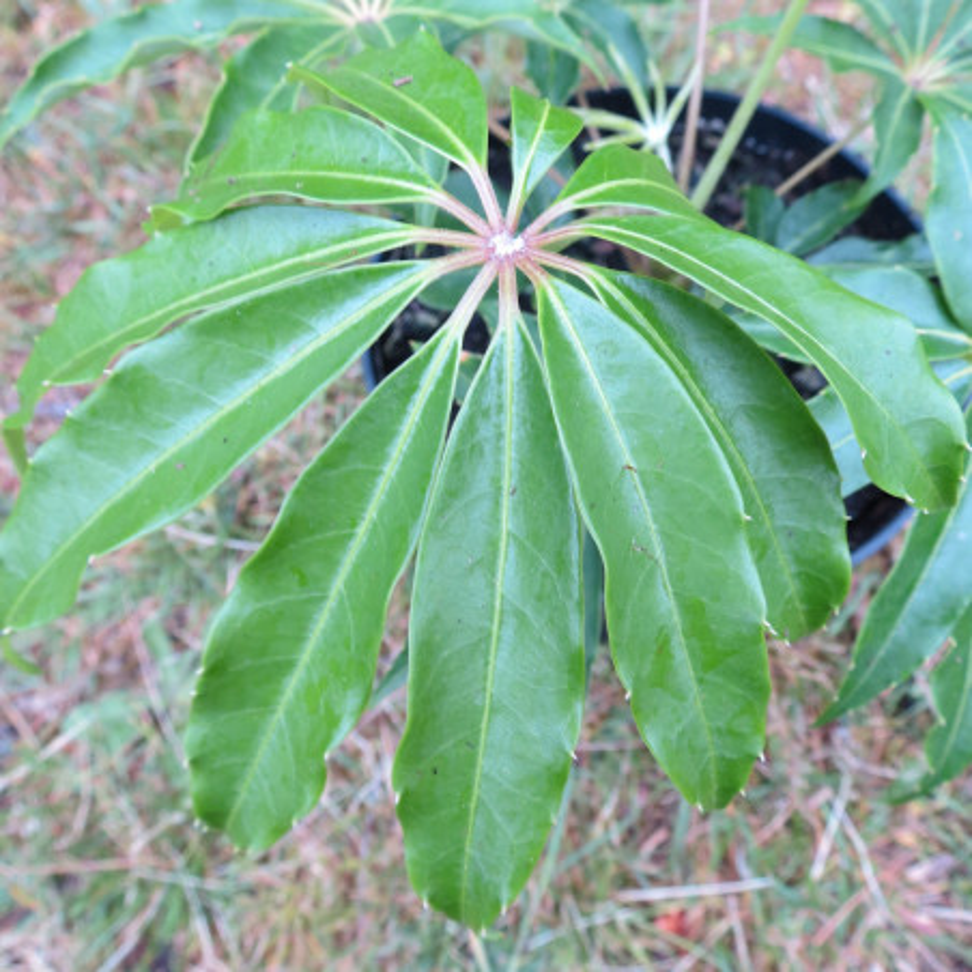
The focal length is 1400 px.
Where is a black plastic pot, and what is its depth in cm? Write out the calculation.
Pixel: (725, 207)
Edges: (407, 310), (919, 229)
Span in the image = sqrt((919 - 407)^2 + (310 - 229)^2) = 518 px
Real span ≈ 20.2 cm
Distance from the camera = focal length * real span / span in the image = 1400 * 20.2 / 518 = 54.6 cm
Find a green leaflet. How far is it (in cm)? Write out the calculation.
Pixel: (493, 648)
Edges: (472, 923), (519, 325)
Span in the image = sqrt((519 - 472)^2 + (923 - 325)^2) = 600 px
Real span ≈ 14.6 cm
Distance from the camera = focal length * real span / span in the image = 1400 * 14.6 / 600 = 34.1 cm
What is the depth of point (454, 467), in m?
0.34
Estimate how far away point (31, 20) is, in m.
0.71
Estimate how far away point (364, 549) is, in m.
0.34
